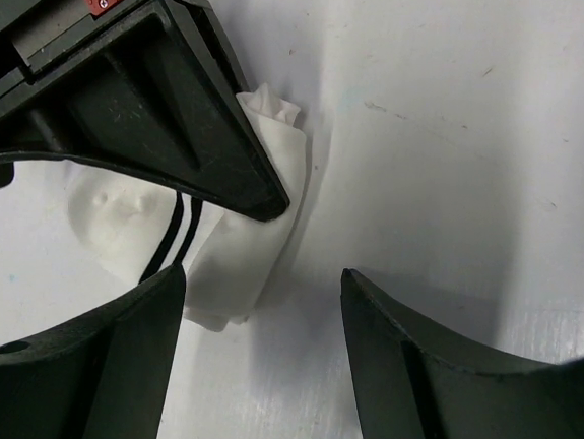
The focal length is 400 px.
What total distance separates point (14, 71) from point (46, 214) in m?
0.155

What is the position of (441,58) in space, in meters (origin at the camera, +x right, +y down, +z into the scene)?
(0.055, -0.059, 0.149)

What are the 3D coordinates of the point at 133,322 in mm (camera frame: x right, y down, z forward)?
(-39, 25, 96)

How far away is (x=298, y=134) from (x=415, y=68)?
51mm

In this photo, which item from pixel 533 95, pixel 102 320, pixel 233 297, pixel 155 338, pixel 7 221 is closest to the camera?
pixel 102 320

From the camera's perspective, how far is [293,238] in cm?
16.8

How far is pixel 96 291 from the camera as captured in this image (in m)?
0.220

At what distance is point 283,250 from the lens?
169 mm

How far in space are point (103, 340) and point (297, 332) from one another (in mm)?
94

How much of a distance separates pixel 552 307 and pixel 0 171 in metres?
0.247

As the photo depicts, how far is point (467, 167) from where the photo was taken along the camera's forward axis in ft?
0.460

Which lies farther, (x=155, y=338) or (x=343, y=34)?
(x=343, y=34)

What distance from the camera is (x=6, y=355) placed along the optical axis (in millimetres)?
63

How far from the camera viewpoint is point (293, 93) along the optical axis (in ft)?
0.580

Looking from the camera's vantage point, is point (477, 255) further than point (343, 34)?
No

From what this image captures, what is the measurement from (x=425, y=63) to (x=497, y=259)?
7.7cm

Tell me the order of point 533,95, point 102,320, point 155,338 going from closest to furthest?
point 102,320
point 155,338
point 533,95

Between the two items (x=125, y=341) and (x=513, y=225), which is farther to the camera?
(x=513, y=225)

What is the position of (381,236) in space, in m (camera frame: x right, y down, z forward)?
(0.034, 0.006, 0.151)

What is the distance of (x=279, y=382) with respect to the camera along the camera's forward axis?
16.2 cm

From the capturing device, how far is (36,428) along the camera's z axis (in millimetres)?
59

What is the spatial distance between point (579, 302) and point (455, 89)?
0.081 meters

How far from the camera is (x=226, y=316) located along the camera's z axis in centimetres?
16.1
